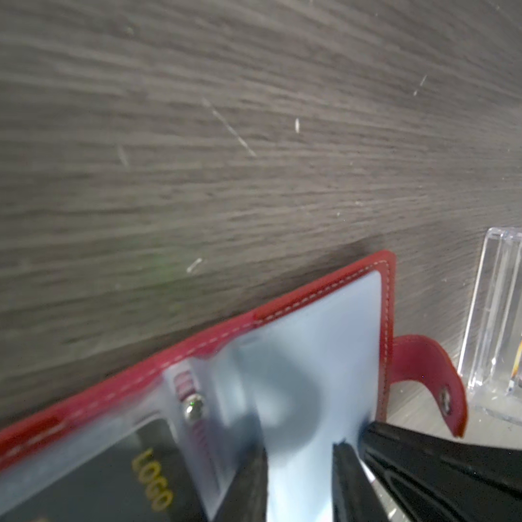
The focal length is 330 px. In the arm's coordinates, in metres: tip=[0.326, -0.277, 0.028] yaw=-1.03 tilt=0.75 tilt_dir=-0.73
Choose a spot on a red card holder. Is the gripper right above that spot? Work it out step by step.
Red card holder: pixel (284, 377)
Going straight down, the gripper lands at: (284, 464)
Offset right in the picture ≈ 0.000 m
Offset up in the picture ≈ 0.027 m
Picture right, in the arm's axes = (cos(yaw), sin(yaw)) = (cos(-1.03), sin(-1.03)) = (0.515, -0.857)
Picture up, in the arm's axes = (-sin(yaw), cos(yaw)) = (0.857, 0.515)
Move = offset right × picture right + offset up × picture up = 0.000 × (0.515, -0.857) + 0.027 × (0.857, 0.515) = (0.023, 0.014) m
New position = tip + move = (0.326, -0.277) + (0.023, 0.014) = (0.349, -0.263) m
Length of the move = √(0.023² + 0.014²) = 0.027 m
Lined up (within 0.02 m)? 0.027 ≥ 0.02, so no
